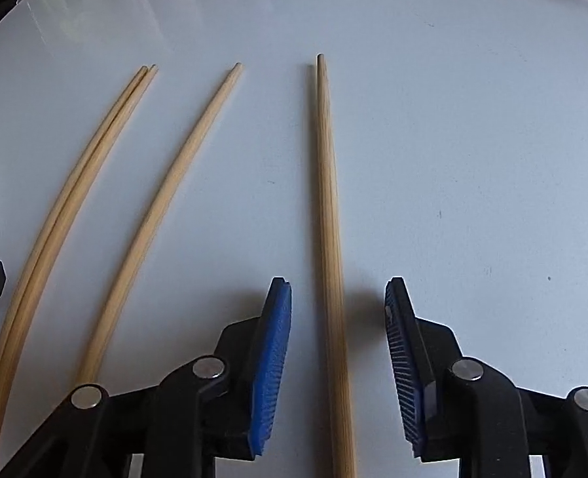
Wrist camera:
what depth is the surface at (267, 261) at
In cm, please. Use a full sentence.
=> Relative to the camera, the surface at (267, 261) sits at a depth of 14.4cm.
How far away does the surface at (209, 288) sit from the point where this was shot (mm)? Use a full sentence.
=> Along the camera's viewing axis, the surface at (209, 288) is 143mm out.
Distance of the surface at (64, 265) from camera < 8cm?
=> Nope.
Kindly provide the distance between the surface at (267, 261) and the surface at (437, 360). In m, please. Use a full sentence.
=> Between the surface at (267, 261) and the surface at (437, 360), the distance is 0.076m.
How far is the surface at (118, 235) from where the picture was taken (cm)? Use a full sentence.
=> From the viewpoint of this photo, the surface at (118, 235) is 16.0cm away.
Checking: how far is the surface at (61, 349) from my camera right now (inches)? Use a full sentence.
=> The distance between the lens and the surface at (61, 349) is 5.4in.
